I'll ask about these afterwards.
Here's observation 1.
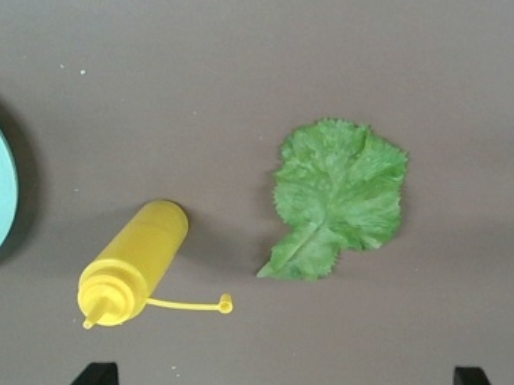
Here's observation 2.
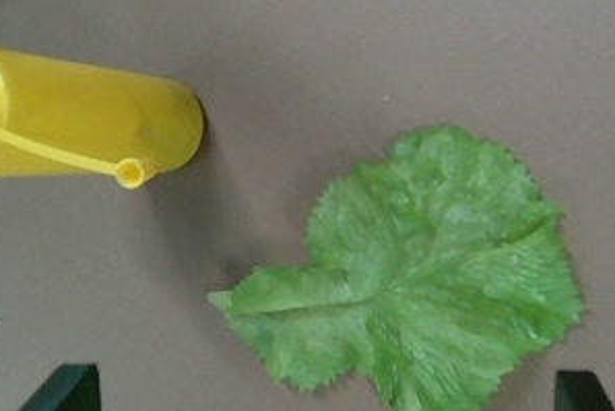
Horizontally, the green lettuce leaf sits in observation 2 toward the right.
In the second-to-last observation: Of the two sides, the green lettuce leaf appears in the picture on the right.
